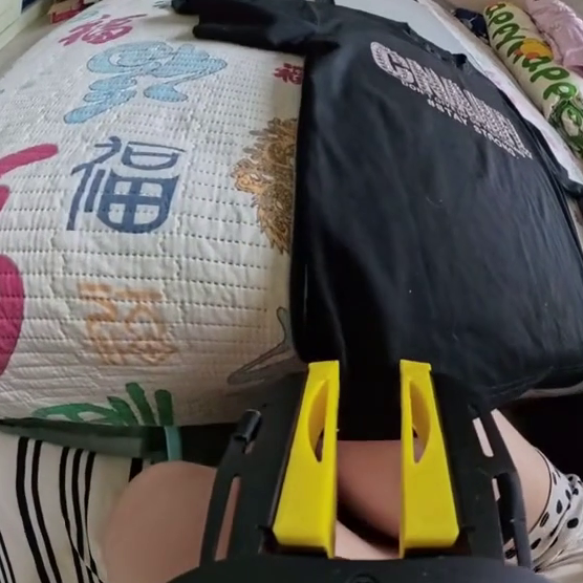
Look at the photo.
Q1. Which is at less depth: the spot at (x=461, y=250) or the spot at (x=344, y=257)?
A1. The spot at (x=344, y=257).

Q2. Could you estimate how far the spot at (x=274, y=189) is from the camera?
A2. 28.8 cm.

Q3. Calculate the distance from the spot at (x=274, y=189) to the spot at (x=344, y=257).
A3. 9.7 cm.

Q4. how far between the spot at (x=228, y=344) and the spot at (x=500, y=182)
A4. 52.3 cm.

Q5. Which of the spot at (x=396, y=227) and the spot at (x=500, y=182) is at the front, depth-wise?
A5. The spot at (x=396, y=227).

Q6. Depth-wise, which is further back, the spot at (x=502, y=137) or the spot at (x=228, y=344)?
A6. The spot at (x=502, y=137).

Q7. How distant is the spot at (x=461, y=250) from the spot at (x=396, y=227)?
A7. 10.2 cm.

